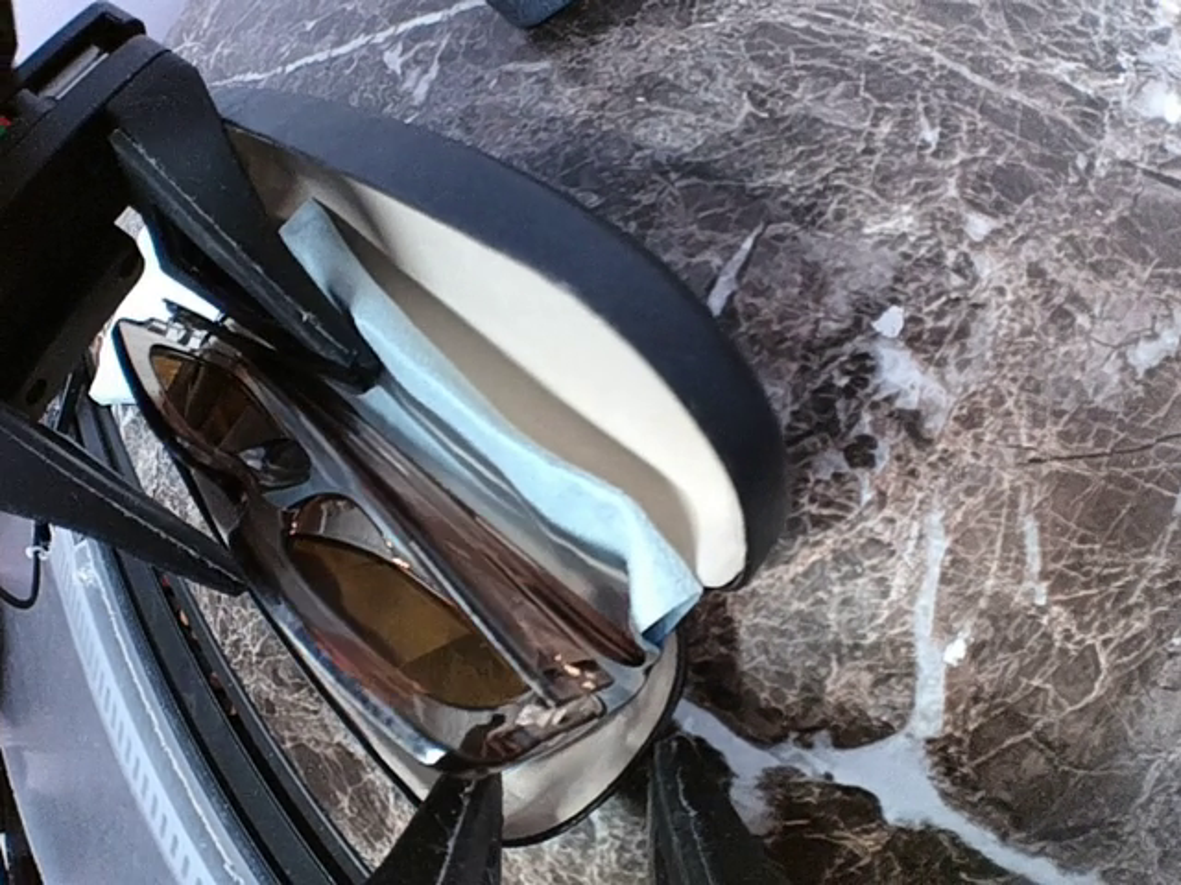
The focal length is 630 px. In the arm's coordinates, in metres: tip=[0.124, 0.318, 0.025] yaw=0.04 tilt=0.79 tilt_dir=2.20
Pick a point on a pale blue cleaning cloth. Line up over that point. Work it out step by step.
Pale blue cleaning cloth: pixel (563, 496)
Going straight down, the gripper lands at: (580, 762)
Gap right in the picture: about 0.004 m
Gap up in the picture: about 0.043 m
Picture right, in the arm's axes = (cos(yaw), sin(yaw)) = (cos(0.04), sin(0.04)) = (0.999, 0.040)
Picture up, in the arm's axes = (-sin(yaw), cos(yaw)) = (-0.040, 0.999)
Move = gap right * picture right + gap up * picture up = 0.004 * (0.999, 0.040) + 0.043 * (-0.040, 0.999) = (0.002, 0.043) m
Target = tip + move = (0.124, 0.318) + (0.002, 0.043) = (0.126, 0.361) m
Distance to move = sqrt(0.002^2 + 0.043^2) = 0.043 m
Lined up already (within 0.02 m)? 0.043 >= 0.02, so no
